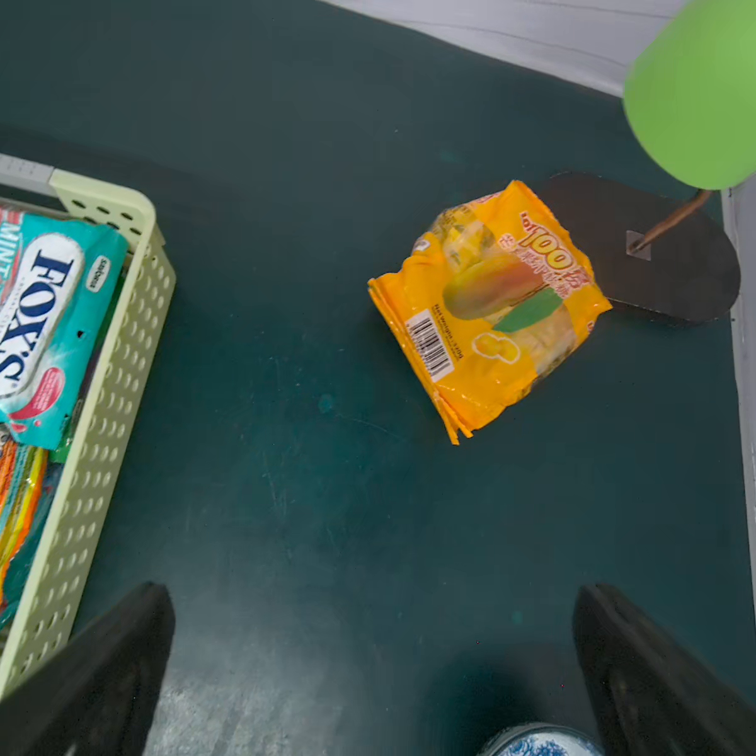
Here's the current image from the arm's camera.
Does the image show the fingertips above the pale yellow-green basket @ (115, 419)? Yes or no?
No.

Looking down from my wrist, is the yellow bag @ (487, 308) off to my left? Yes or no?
no

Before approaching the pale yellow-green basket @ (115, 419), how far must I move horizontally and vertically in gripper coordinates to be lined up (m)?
It's 0.163 metres left and 0.061 metres down.

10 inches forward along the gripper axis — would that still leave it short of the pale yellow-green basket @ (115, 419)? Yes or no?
no

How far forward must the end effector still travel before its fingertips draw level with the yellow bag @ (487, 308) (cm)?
25.7 centimetres more.

